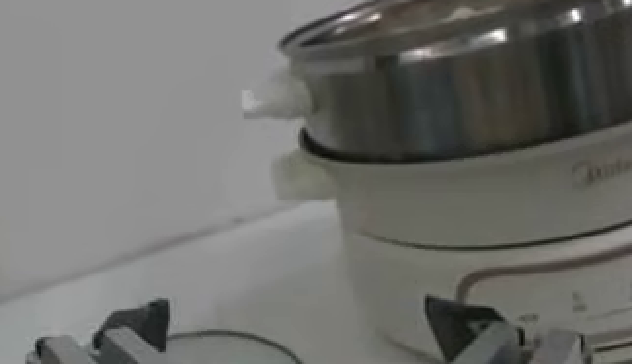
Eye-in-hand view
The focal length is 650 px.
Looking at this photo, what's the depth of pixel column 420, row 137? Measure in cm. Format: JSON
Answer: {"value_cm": 35.0}
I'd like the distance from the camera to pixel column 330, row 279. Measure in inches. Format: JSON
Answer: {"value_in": 23.0}
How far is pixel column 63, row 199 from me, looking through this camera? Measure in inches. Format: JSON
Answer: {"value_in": 29.3}
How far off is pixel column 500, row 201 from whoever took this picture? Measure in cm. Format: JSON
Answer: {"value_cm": 34.6}
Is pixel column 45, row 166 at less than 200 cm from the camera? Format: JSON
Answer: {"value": true}
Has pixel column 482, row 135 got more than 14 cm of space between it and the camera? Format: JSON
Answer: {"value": true}
